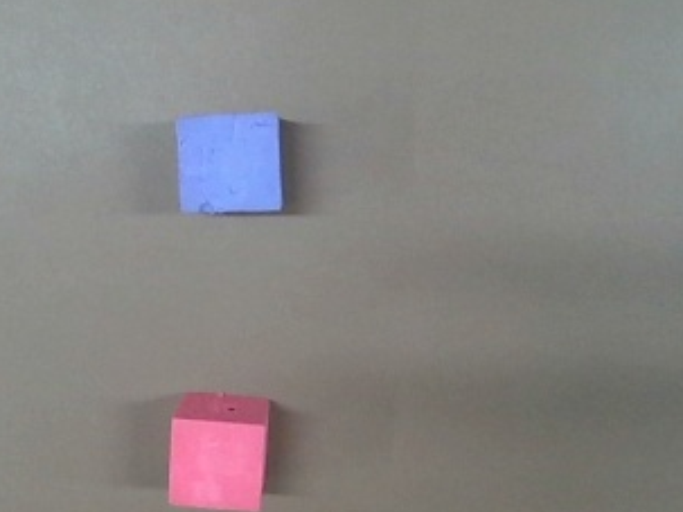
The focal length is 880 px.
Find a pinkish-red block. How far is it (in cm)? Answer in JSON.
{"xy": [219, 431], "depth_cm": 55.4}
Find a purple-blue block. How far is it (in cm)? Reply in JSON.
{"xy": [231, 163], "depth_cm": 52.9}
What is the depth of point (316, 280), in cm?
59.6
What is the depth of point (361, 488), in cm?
61.6
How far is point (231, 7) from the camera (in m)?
0.57
